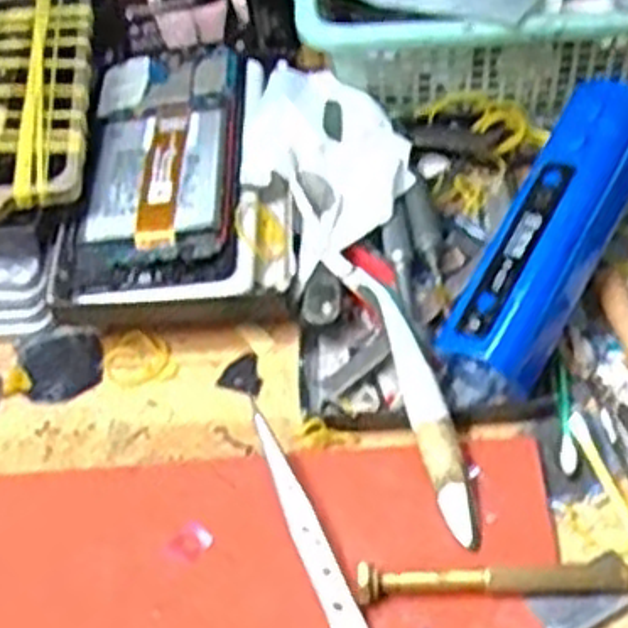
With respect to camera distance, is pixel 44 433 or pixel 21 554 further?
pixel 44 433

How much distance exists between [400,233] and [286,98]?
3.78 inches

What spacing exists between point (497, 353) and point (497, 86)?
154 mm

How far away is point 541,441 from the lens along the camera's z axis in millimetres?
384

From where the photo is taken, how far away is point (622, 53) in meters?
0.45

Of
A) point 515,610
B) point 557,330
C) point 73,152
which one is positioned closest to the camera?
point 515,610

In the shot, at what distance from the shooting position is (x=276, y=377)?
0.41 m

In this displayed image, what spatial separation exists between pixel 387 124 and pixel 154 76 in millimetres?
118

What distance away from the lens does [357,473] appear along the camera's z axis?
0.38m

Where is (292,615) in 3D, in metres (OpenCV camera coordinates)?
(-0.007, 0.099, 0.345)

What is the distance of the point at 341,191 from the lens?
0.43 m

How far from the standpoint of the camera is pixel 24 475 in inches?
15.77

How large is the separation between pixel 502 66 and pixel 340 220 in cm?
10.9

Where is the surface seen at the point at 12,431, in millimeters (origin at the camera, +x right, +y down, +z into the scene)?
(-120, 47, 413)

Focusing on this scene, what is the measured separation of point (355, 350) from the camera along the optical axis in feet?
1.37

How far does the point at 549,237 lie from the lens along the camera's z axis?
380mm

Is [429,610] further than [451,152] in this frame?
No

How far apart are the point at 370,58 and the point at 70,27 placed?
141mm

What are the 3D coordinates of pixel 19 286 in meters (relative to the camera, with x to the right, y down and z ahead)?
(-0.122, -0.012, 0.427)

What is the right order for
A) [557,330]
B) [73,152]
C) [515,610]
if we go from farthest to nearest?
[73,152], [557,330], [515,610]

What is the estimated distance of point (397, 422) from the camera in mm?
396

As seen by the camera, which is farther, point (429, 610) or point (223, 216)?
point (223, 216)

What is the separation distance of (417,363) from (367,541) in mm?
66
